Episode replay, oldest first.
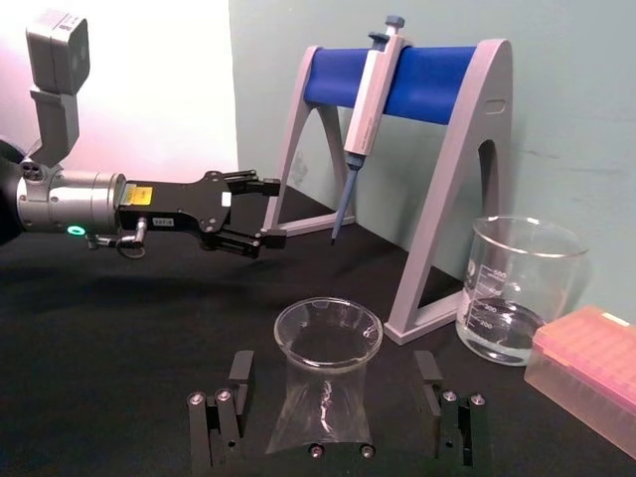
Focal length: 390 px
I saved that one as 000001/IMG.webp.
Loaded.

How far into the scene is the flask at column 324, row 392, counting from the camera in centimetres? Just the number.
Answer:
15.2
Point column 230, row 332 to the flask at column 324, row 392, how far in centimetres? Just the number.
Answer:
25.3
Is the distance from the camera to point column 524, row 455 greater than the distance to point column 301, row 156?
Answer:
No.
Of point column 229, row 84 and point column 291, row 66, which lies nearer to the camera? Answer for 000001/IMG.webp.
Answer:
point column 291, row 66
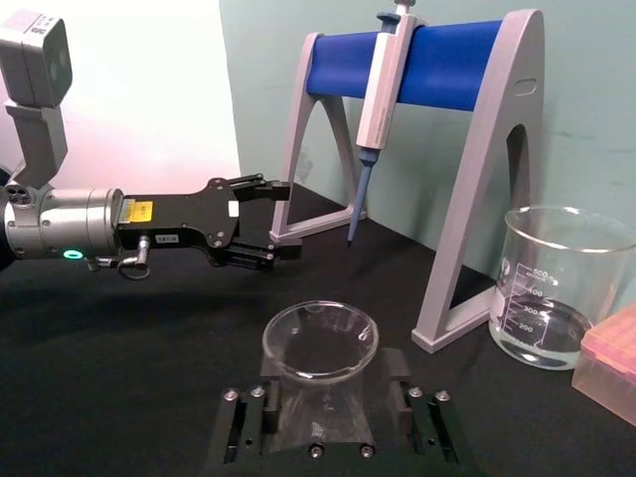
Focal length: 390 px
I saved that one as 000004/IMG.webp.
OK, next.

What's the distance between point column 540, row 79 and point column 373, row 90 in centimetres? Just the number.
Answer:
13.6
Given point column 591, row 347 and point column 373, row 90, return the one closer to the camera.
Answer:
point column 591, row 347
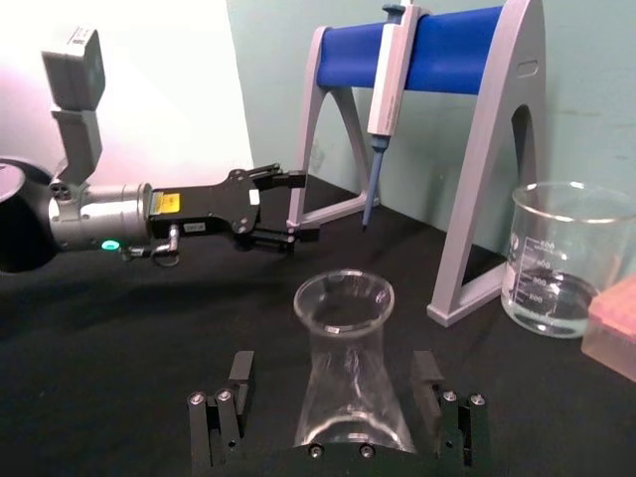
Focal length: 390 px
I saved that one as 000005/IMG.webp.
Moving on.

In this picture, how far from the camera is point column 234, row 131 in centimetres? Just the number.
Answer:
104.6
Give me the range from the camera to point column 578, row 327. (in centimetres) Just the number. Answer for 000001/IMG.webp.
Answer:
32.8
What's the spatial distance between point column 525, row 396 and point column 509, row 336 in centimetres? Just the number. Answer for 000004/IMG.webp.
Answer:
5.1
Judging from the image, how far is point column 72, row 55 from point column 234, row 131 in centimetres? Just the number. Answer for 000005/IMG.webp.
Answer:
83.8
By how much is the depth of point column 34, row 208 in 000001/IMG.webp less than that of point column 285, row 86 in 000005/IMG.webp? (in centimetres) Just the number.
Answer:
48.9
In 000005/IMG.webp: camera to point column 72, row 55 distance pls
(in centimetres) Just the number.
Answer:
23.0
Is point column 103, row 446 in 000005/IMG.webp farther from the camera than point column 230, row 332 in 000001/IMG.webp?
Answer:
No.
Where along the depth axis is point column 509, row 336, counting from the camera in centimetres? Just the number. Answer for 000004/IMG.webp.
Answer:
33.8
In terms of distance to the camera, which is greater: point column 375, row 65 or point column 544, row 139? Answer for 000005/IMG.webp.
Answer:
point column 375, row 65
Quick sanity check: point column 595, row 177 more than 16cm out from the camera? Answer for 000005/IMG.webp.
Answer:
Yes.
